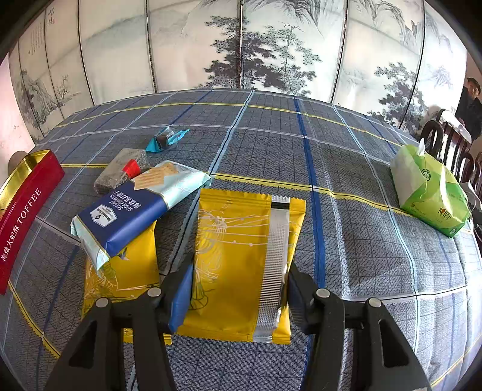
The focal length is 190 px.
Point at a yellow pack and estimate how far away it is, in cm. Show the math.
Pixel: (236, 239)
Endpoints: (194, 261), (287, 272)
Size in pixels = sqrt((287 - 194)**2 + (272 - 261)**2) = 94 px
True size ~ 5.3 cm
Distance from the camera = focal length * true size / size in pixels = 190 * 5.3 / 94 = 10.7 cm
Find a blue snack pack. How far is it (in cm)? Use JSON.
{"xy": [106, 226], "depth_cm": 10.2}
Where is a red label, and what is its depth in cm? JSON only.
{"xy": [131, 168], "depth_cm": 15.6}
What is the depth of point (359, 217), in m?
0.150
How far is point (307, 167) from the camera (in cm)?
19.6
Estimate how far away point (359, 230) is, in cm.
14.1
